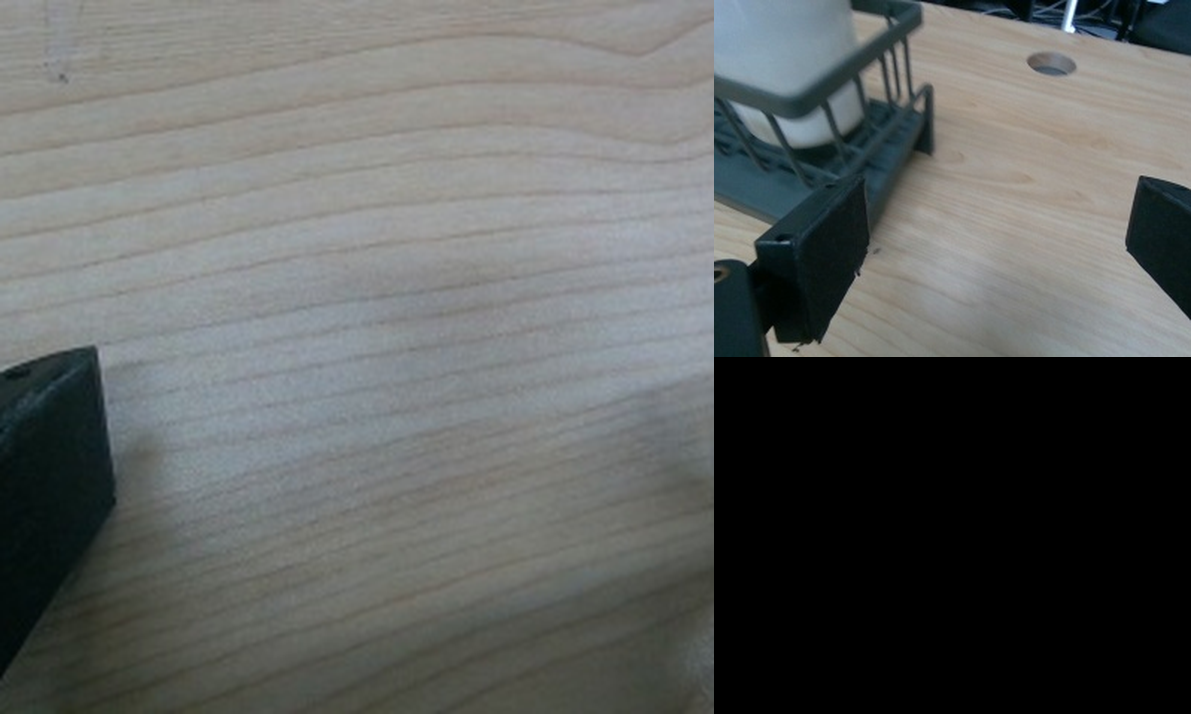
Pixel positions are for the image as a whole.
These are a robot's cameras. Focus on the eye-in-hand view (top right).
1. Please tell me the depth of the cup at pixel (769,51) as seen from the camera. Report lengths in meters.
0.142 meters
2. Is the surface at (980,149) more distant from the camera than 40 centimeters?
no
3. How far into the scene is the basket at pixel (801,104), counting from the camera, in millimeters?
129 millimeters
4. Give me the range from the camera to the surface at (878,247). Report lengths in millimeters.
185 millimeters
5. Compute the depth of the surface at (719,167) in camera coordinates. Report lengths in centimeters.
20.2 centimeters
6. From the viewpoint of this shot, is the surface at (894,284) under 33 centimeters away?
yes
